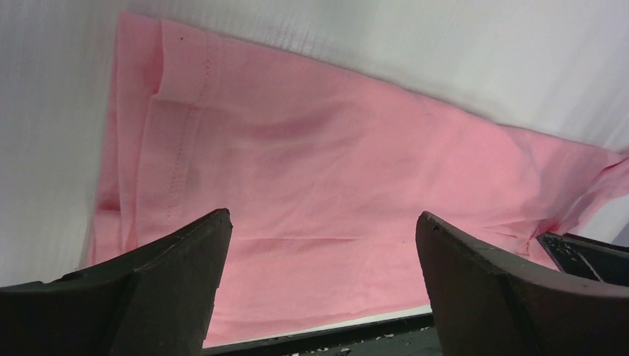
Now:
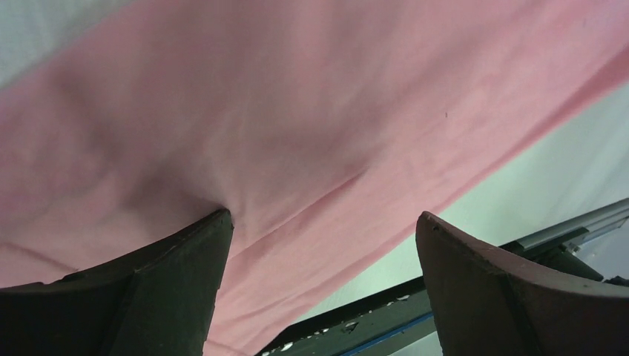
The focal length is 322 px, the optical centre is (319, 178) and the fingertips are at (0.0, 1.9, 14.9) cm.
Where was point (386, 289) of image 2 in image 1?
[377, 323]
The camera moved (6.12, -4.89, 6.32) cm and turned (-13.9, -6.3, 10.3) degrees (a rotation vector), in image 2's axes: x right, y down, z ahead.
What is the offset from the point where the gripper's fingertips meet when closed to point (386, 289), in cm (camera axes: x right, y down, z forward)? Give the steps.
In image 1: (377, 323)
Lens distortion: small
With the camera's turn undone = (377, 323) rotated by (13.9, 6.3, -10.3) degrees = (426, 225)
Disparity in y = 225 − 289 = -64 px
Pixels from centre = 225 − 178 = 47 px
Depth = (focal length × move down − pixels from centre × move ahead) / disparity = (322 × (-4.89) − 47 × 6.32) / (-64) = (-1574.58 − 297.04) / (-64) = -1871.62 / (-64) = 29.2 cm
Right of the camera = (x − centre x) × depth / focal length = (386 − 319) × 29.2 / 322 = 6.1 cm
Down from the camera = (y − centre y) × depth / focal length = (289 − 178) × 29.2 / 322 = 10.1 cm
Offset = (right, down, depth) − fingertips = (6.1, 10.1, 29.2) − (0.0, 1.9, 14.9) = (6.1, 8.2, 14.3) cm
Between the fingers? no
